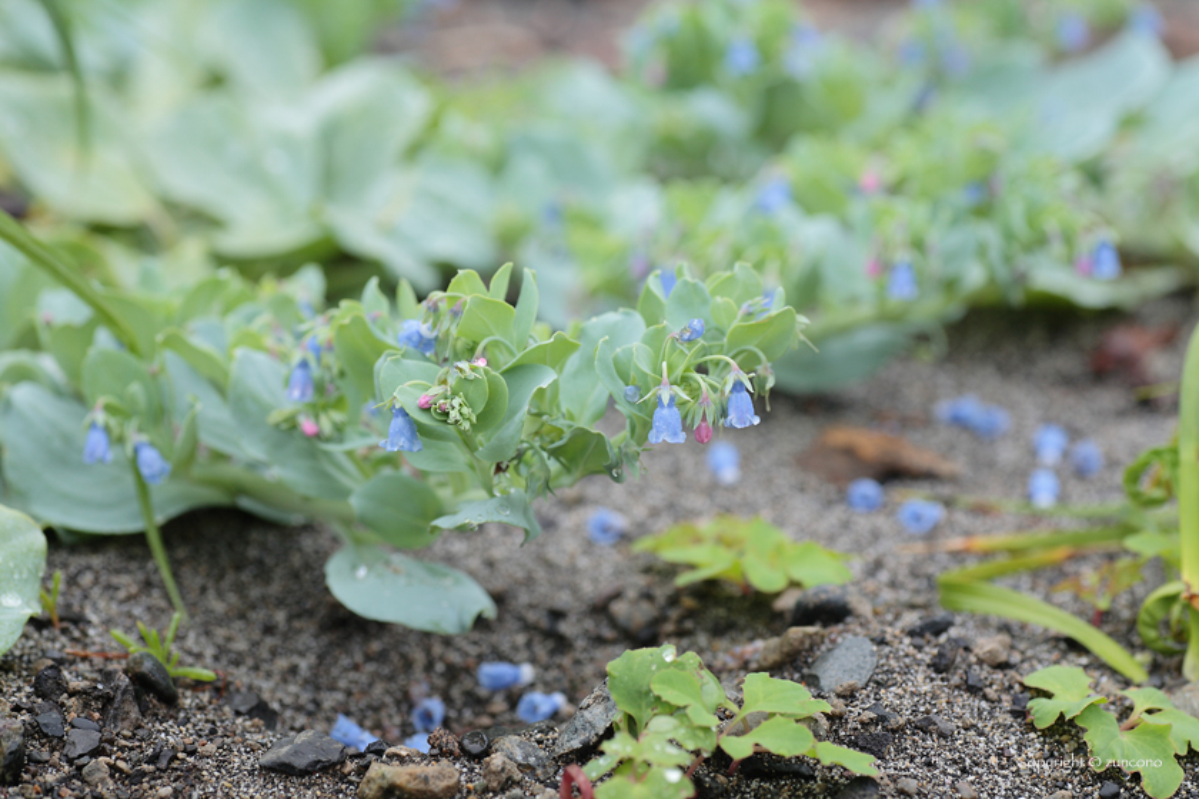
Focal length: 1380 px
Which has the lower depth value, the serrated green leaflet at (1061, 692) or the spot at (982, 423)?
the serrated green leaflet at (1061, 692)
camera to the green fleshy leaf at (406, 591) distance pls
30.5 centimeters
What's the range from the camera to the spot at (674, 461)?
41.4 centimeters
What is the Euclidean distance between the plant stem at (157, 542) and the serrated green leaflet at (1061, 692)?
19.9 centimeters
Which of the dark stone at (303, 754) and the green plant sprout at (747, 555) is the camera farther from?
the green plant sprout
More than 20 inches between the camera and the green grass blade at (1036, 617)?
no
